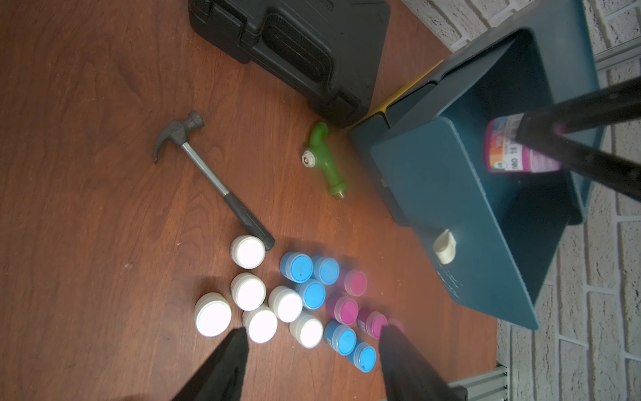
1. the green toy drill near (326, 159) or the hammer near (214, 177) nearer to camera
The hammer
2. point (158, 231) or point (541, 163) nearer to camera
Point (541, 163)
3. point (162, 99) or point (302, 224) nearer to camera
Point (162, 99)
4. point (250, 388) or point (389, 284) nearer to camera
Point (250, 388)
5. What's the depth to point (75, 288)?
20.2 centimeters
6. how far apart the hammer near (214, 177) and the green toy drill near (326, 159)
14.6 centimeters
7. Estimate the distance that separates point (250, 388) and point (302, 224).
19.8 centimeters
